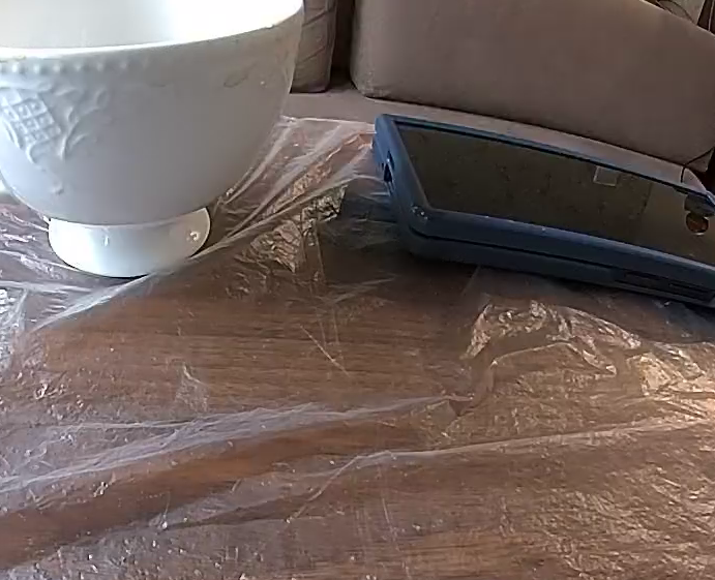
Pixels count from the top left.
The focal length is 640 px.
Locate the white cup and estimate the distance from the camera (mm).
[106, 100], 103mm

Do you see a blue-cased tablet anywhere? Write 1 for yes and 0 for no.
1

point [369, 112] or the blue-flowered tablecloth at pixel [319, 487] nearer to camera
No blue-flowered tablecloth in this image.

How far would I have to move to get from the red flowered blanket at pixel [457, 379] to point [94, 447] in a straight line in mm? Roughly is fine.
Not in frame.

